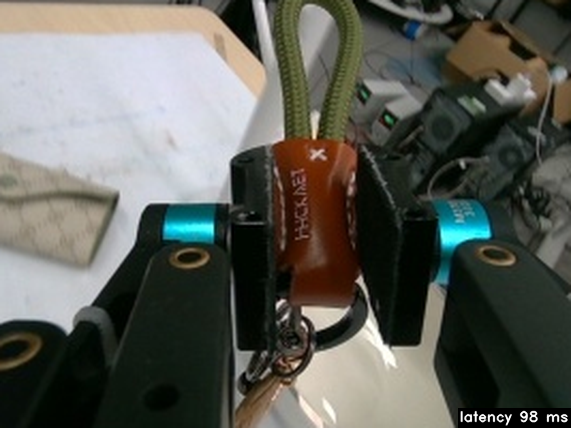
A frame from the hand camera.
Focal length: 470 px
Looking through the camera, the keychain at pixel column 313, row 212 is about 10.1 centimeters away.
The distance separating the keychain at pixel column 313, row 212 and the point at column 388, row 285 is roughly 2.4 centimeters.
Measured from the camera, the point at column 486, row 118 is 151.2 centimeters away.
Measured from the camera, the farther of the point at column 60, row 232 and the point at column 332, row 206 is the point at column 60, row 232.
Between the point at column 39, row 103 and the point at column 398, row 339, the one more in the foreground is the point at column 398, row 339.
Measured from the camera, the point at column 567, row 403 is 4.9 centimeters away.
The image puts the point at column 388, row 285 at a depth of 8.6 centimeters.
